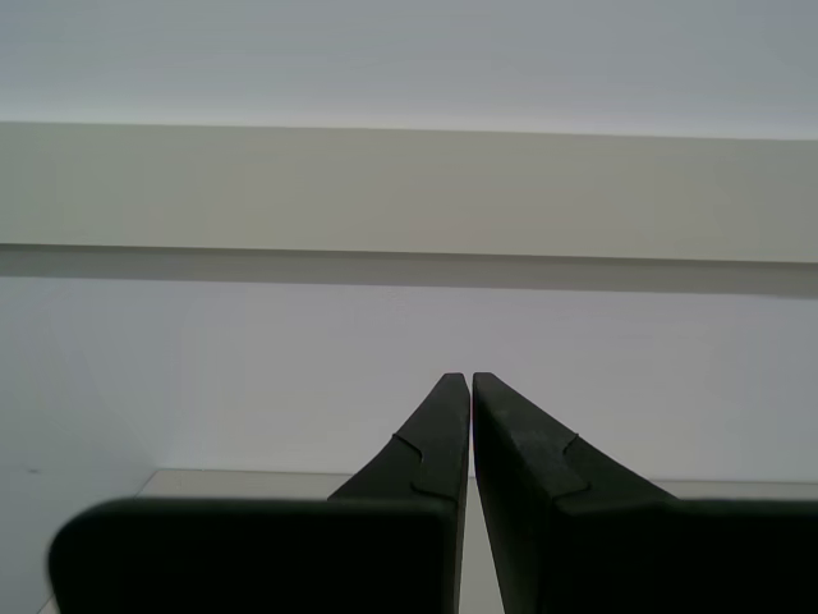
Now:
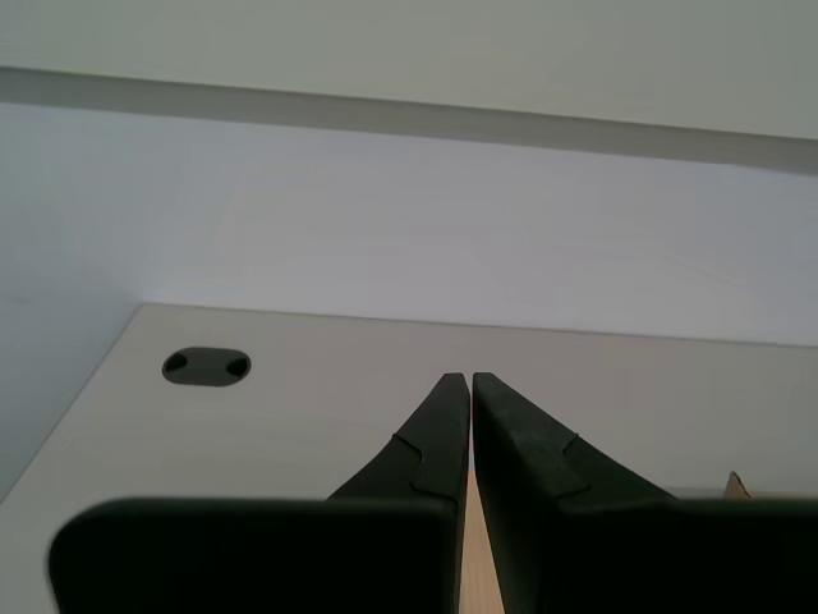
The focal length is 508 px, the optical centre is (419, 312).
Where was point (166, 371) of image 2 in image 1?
hidden
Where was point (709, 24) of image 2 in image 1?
[683, 180]
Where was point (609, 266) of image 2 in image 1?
[632, 407]
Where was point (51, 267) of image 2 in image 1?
[72, 435]
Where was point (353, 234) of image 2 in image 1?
[371, 388]
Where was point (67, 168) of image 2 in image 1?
[103, 336]
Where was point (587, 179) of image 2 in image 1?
[596, 321]
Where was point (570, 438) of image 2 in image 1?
on the gripper
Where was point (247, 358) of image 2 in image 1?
hidden
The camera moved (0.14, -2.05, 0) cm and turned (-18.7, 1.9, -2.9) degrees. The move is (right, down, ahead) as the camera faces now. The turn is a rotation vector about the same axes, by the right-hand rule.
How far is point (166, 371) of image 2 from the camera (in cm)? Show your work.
In image 1: hidden, so can't triangulate
Depth ≈ 56.6 cm
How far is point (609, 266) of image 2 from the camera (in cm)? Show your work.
In image 1: (632, 407)
Lens distortion: small
With the camera's turn undone = (632, 407) rotated by (18.7, -1.9, 2.9) degrees = (610, 250)
Parallax in y = 250 − 266 = -16 px
Pixels from centre = 250 − 312 = -62 px
Depth = (focal length × move down − pixels from centre × move ahead) ÷ parallax = (508 × (-2.05) − (-62) × 0) ÷ (-16) = (-1041.4 − 0) ÷ (-16) = -1041.4 ÷ (-16) = 65.1 cm
